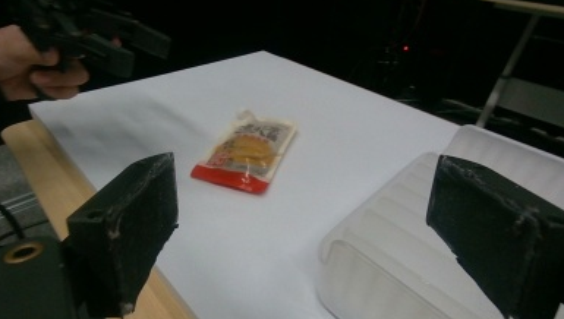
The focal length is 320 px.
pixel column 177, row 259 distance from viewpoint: 0.278 m
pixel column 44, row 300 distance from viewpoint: 0.049 m
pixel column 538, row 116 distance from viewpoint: 1.515 m
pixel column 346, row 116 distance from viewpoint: 0.527 m
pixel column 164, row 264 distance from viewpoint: 0.273 m
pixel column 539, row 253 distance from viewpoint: 0.063 m
